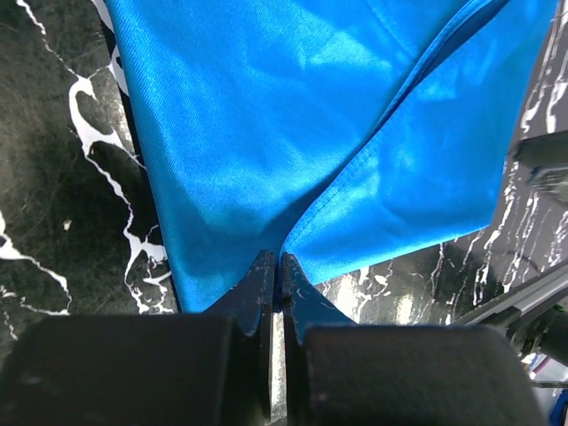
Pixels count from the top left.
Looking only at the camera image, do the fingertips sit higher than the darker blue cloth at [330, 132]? No.
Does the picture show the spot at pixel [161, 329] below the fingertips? Yes.
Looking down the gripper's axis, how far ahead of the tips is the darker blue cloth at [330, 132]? 4.7 centimetres.
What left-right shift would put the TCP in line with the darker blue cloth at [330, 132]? Right: 2.2 centimetres.
